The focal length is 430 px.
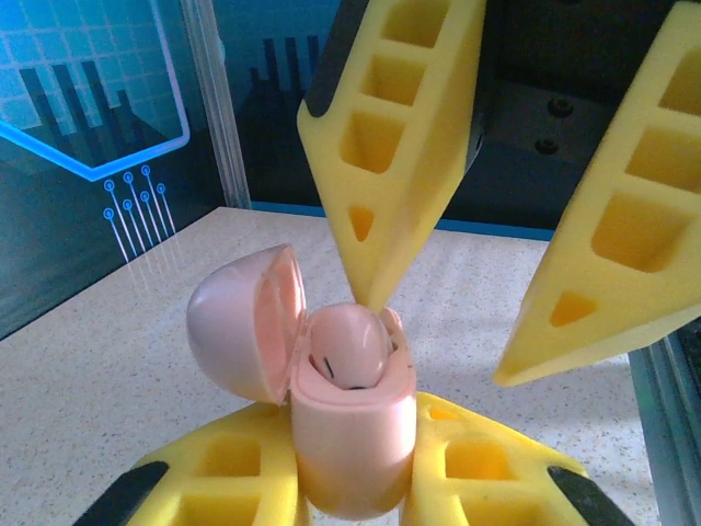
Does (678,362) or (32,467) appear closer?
(32,467)

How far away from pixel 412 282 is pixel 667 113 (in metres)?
0.522

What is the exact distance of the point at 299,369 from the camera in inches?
2.67

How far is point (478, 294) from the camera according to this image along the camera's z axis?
0.542m

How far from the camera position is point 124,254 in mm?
689

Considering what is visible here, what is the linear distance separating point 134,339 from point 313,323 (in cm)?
51.6

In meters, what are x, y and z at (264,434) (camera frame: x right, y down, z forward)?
(-0.014, 0.028, 0.068)

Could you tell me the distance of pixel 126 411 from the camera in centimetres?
41.7

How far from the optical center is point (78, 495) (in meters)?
0.342

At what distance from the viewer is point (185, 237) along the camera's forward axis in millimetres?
760

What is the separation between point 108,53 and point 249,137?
10.90 inches

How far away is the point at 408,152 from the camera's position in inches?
2.88

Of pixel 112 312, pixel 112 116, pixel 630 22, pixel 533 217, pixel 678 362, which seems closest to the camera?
pixel 630 22

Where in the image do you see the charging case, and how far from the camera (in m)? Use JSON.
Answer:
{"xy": [353, 438], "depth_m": 0.059}

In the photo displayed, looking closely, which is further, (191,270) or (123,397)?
(191,270)

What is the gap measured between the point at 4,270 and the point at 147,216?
22.8cm

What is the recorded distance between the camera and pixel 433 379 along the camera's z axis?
0.423m

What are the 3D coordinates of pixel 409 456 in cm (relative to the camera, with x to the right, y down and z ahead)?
(0.9, 2.9, 6.4)
